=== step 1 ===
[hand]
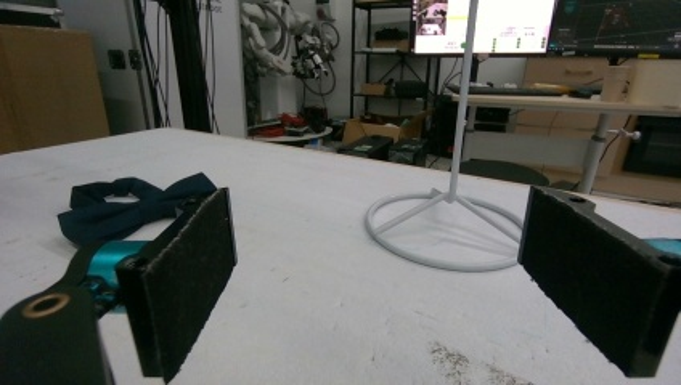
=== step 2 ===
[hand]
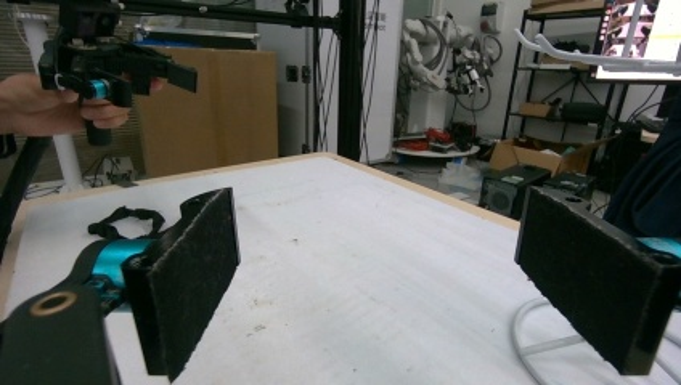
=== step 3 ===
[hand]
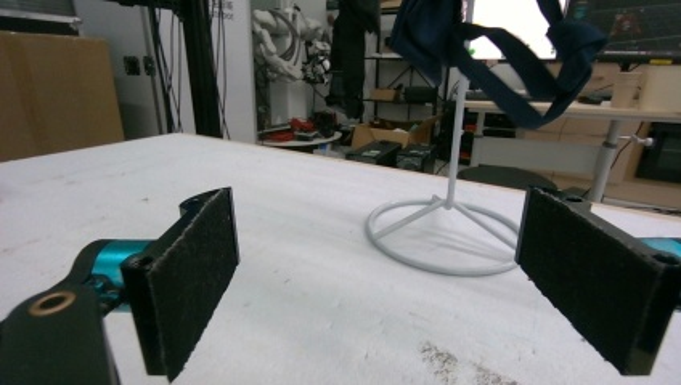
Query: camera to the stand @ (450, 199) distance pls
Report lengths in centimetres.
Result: 28.9
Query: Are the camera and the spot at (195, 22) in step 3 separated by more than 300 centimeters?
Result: No
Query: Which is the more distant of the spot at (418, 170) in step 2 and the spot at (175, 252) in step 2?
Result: spot at (418, 170) in step 2
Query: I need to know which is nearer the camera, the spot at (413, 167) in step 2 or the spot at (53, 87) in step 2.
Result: spot at (53, 87) in step 2
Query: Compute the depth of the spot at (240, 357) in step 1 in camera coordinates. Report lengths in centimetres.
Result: 16.6
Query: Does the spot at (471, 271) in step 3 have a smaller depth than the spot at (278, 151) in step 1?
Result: Yes
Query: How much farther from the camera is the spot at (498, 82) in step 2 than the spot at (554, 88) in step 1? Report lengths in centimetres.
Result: 179.9
